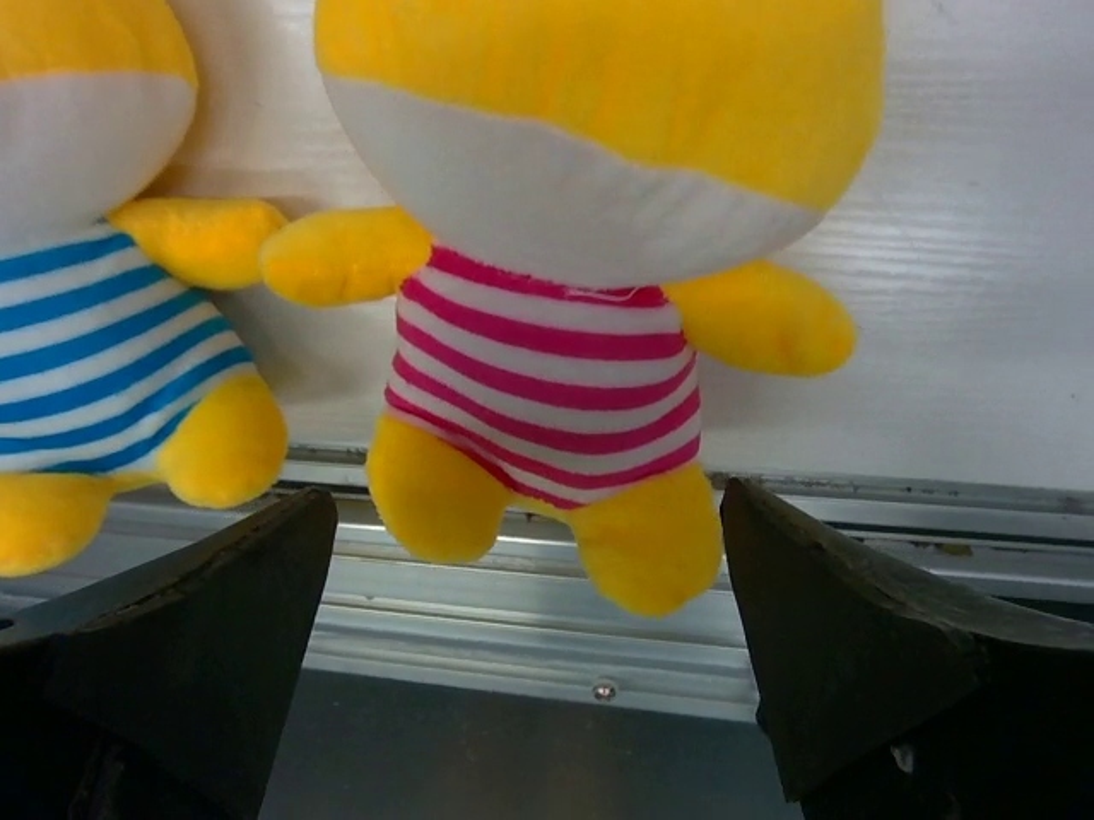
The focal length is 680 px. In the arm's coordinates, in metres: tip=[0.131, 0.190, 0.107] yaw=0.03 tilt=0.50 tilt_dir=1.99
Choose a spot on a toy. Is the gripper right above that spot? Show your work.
Toy: pixel (599, 166)
Spot straight below the gripper: (547, 457)
Gap right in the picture ≈ 0.015 m
Gap up in the picture ≈ 0.070 m
Picture right, in the arm's axes = (cos(yaw), sin(yaw)) = (cos(0.03), sin(0.03)) = (1.000, 0.030)
Picture up, in the arm's axes = (-sin(yaw), cos(yaw)) = (-0.030, 1.000)
Move = gap right * picture right + gap up * picture up = 0.015 * (1.000, 0.030) + 0.070 * (-0.030, 1.000) = (0.013, 0.070) m
Goal = tip + move = (0.131, 0.190) + (0.013, 0.070) = (0.144, 0.260) m
Length of the move = sqrt(0.013^2 + 0.070^2) = 0.071 m
Lined up (within 0.02 m)? 0.071 >= 0.02, so no
